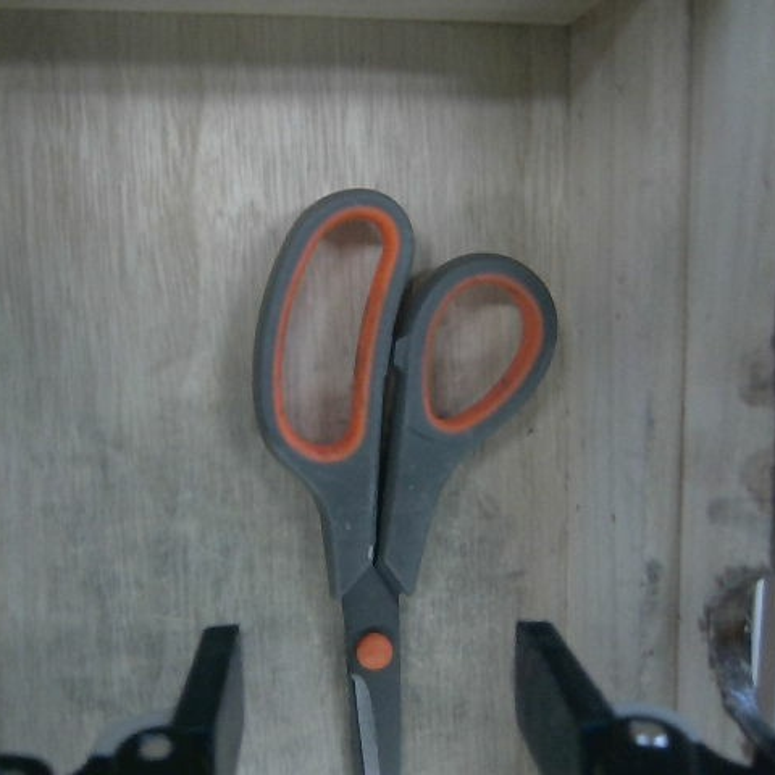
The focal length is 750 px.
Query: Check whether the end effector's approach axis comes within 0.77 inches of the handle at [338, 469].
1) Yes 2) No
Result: 2)
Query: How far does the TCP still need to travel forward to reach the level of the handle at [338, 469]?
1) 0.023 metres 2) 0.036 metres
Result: 2)
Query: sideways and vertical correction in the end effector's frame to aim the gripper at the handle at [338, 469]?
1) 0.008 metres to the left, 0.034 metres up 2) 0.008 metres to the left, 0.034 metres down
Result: 1)
